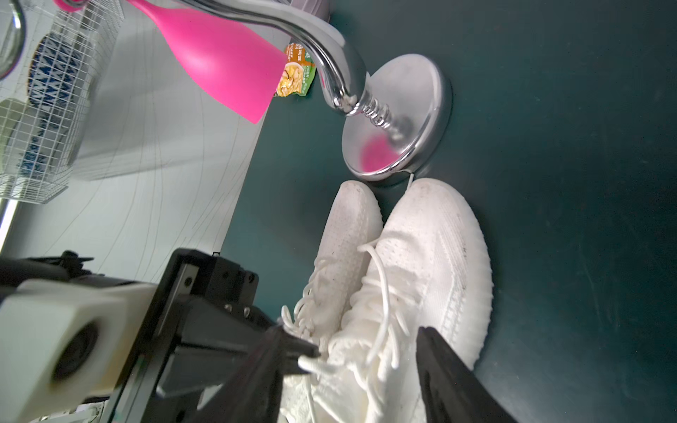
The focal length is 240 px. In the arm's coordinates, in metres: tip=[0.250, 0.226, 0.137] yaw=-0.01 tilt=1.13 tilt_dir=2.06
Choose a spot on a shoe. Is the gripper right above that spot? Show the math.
Shoe: pixel (428, 265)
Where the gripper would land: (454, 339)
Gap right in the image ≈ -0.003 m
Gap up in the image ≈ 0.046 m
Image right, in the arm's axes = (cos(yaw), sin(yaw)) = (cos(-0.01), sin(-0.01)) = (1.000, -0.010)
Image up, in the arm's axes = (-sin(yaw), cos(yaw)) = (0.010, 1.000)
Move = gap right × image right + gap up × image up = -0.003 × (1.000, -0.010) + 0.046 × (0.010, 1.000) = (-0.003, 0.046) m
Target = tip + move = (0.250, 0.226) + (-0.003, 0.046) = (0.247, 0.272) m
Length of the move = √((-0.003)² + 0.046²) = 0.046 m
Lined up (within 0.02 m)? 0.046 ≥ 0.02, so no
